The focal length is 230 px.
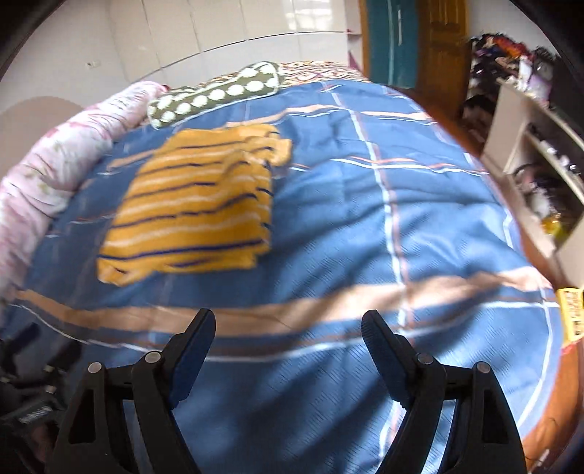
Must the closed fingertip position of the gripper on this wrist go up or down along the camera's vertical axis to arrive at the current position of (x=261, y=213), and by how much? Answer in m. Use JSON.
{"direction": "up", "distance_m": 0.068}

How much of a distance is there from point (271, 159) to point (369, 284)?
193 mm

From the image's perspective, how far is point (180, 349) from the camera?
0.242 ft

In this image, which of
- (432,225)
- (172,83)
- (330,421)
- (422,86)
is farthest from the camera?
(422,86)

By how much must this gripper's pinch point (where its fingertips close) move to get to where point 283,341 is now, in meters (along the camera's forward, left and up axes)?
(0.030, 0.004, -0.032)

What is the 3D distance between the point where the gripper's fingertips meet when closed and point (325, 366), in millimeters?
56

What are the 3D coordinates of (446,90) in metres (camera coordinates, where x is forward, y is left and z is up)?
(1.510, -1.747, 1.763)

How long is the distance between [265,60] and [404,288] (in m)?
2.170

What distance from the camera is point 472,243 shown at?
17.3 centimetres

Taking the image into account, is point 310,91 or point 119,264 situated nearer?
point 119,264

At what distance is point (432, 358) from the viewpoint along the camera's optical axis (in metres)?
0.066

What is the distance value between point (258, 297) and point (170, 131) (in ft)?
1.913

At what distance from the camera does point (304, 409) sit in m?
0.126

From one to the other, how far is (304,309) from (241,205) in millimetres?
100

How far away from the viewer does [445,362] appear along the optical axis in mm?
116

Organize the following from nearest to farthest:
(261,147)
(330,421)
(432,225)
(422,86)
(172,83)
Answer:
(330,421), (432,225), (261,147), (172,83), (422,86)

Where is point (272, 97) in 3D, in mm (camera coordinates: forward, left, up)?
(501, 41, 413)

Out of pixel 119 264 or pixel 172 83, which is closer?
pixel 119 264

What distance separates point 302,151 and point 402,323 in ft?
0.858

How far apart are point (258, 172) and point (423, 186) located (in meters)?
0.205

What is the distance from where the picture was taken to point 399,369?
6.6cm

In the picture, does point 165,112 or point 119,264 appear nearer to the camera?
point 119,264

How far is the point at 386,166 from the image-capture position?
26.6 centimetres

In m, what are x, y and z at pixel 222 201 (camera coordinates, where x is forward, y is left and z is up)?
(0.197, 0.060, 0.046)

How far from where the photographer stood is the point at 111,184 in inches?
15.35

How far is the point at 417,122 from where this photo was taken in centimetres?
35.5

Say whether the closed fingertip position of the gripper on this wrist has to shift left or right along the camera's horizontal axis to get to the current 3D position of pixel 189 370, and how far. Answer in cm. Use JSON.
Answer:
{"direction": "left", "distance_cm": 3.9}
